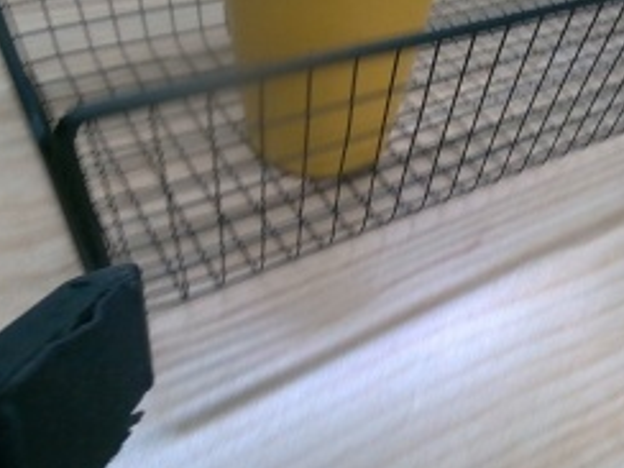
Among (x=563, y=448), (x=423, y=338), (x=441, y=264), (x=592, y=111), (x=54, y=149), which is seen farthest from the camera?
(x=592, y=111)

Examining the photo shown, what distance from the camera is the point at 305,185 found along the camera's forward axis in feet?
0.712

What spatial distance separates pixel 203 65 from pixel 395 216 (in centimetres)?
12.1

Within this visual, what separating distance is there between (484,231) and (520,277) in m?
0.023

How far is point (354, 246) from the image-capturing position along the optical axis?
19.9cm

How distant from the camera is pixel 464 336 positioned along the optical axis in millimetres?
177

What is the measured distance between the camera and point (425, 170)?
0.750 ft

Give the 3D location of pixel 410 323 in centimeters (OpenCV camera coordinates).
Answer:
(3.2, 2.9, 18.0)

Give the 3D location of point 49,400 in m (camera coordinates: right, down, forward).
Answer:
(-0.031, 0.020, 0.066)

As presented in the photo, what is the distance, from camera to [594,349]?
178 millimetres

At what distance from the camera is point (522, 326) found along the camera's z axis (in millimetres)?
182

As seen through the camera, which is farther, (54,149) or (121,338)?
(54,149)

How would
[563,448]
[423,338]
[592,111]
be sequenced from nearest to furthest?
[563,448] < [423,338] < [592,111]

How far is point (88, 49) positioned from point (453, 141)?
173 millimetres

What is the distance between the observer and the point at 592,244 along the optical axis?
0.208 metres

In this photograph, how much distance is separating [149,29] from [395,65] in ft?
0.504

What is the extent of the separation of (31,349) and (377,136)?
0.536 feet

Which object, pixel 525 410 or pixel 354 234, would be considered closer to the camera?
pixel 525 410

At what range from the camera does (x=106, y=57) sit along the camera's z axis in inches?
10.30

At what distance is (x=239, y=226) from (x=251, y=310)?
3.6 cm

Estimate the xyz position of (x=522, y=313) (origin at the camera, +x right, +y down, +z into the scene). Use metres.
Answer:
(0.072, 0.027, 0.185)

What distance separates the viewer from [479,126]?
0.248m

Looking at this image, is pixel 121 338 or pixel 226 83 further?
pixel 226 83
